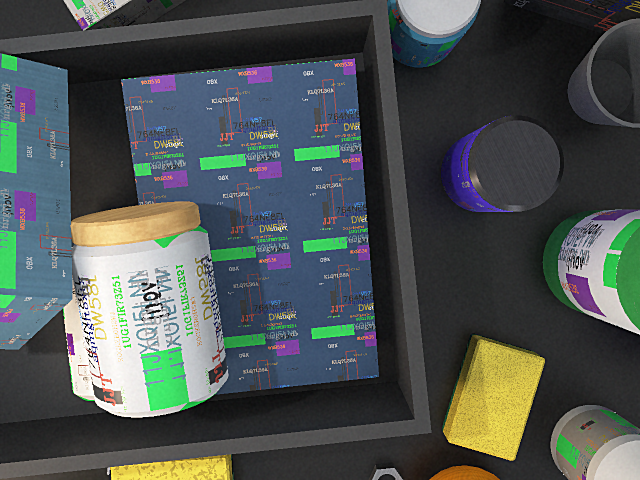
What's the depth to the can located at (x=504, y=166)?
Close to 19.7 inches.
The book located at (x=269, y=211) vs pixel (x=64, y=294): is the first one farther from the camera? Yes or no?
Yes.
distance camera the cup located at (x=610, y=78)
24.3 inches from the camera.
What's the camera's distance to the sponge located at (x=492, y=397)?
That's 23.5 inches.
